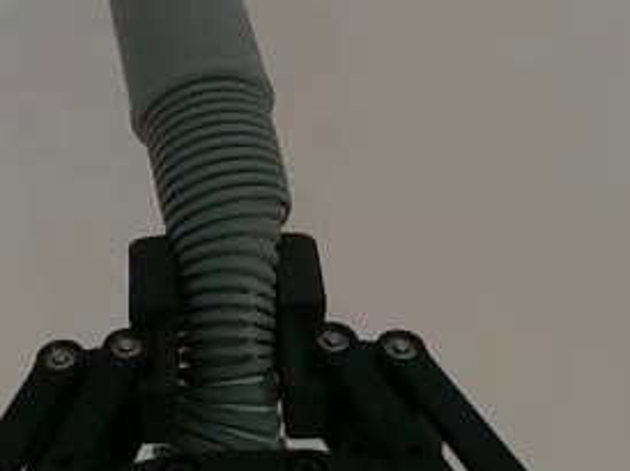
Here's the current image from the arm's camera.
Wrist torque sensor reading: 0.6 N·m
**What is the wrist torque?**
0.6 N·m

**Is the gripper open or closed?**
Closed on the grey tube

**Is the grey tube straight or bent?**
The grey tube is slightly bent.

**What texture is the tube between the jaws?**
It has ridged, ring-like corrugations.

**Please report the distance between the lens and point (x=272, y=233).**
6.6 inches

**In this photo, does point (x=88, y=173) lie less than 10 inches from the point the shot was taken from? (yes/no)**
No

